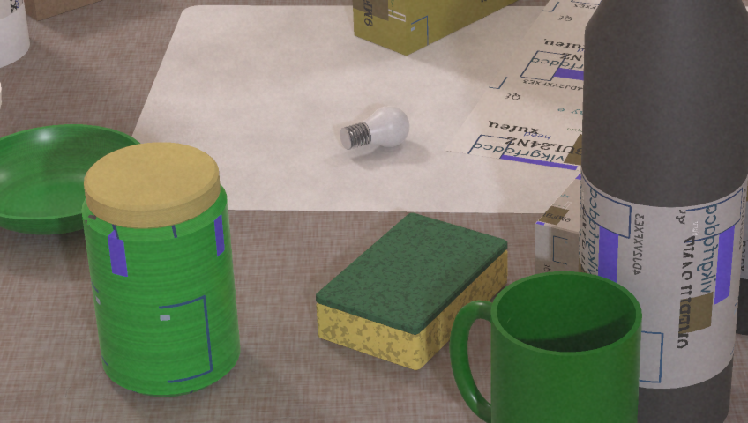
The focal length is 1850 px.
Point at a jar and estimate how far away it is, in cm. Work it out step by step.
Position in the image: (161, 268)
Opposite edges: (148, 142), (171, 395)
Span in the image = sqrt((171 - 148)**2 + (395 - 142)**2) = 254 px
True span ~ 14.7 cm
Depth = focal length * true span / span in the image = 1850 * 14.7 / 254 = 107.1 cm
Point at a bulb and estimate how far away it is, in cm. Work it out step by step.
Position in the image: (377, 129)
Opposite edges: (340, 129), (410, 125)
Span in the image = sqrt((410 - 340)**2 + (129 - 125)**2) = 70 px
True span ~ 5.0 cm
Depth = focal length * true span / span in the image = 1850 * 5.0 / 70 = 132.1 cm
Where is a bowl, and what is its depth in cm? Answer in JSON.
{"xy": [50, 174], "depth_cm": 130.2}
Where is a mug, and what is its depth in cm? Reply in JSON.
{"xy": [553, 375], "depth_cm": 91.6}
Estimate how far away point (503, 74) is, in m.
1.42
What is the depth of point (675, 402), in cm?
101.1
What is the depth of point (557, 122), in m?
1.35
